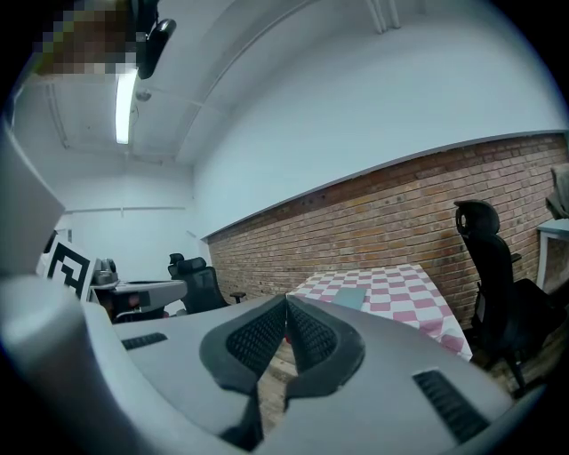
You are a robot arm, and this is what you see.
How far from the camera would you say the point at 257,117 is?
1.25 metres.

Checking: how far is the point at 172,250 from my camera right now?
2.05 metres.

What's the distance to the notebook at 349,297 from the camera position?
0.58 metres.

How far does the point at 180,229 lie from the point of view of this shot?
2.24 metres.

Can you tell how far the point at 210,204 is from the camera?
1.99 metres.

